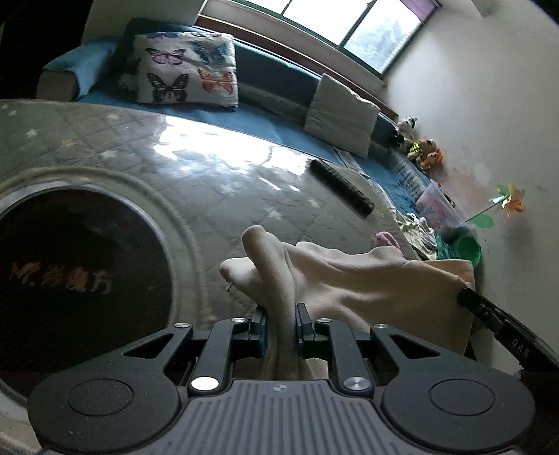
Q1. checking depth order, the round dark cooktop located at (70, 266) or the black remote control located at (342, 189) nearer the camera?
A1. the round dark cooktop

Q2. checking depth order, the cream-coloured garment located at (349, 280) or the table located at (216, 182) nearer the camera?
A2. the cream-coloured garment

Q3. checking depth order, point (389, 44) or point (434, 216) nearer the camera?
A3. point (434, 216)

Q4. checking depth order, point (240, 69) or point (83, 142) nearer the camera?
A4. point (83, 142)

Q5. checking depth order, point (137, 159) or point (363, 141) nearer the camera?
A5. point (137, 159)

Q6. How far is the table located at (216, 182) located from the black remote control located at (342, 189)?
A6. 0.273 meters

Q7. How far is point (386, 184) from me, looking through this camera?
A7. 1.720 meters

